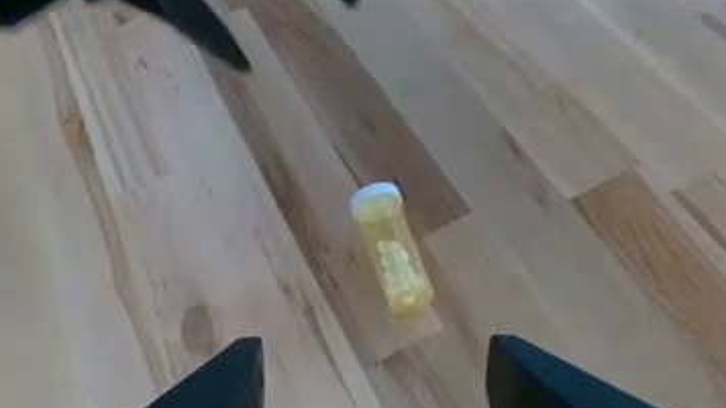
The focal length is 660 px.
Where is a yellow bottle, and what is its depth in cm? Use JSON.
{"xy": [376, 200], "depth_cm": 33.4}
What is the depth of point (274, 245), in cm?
35.6
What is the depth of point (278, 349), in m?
0.32
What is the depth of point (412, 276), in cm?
32.8
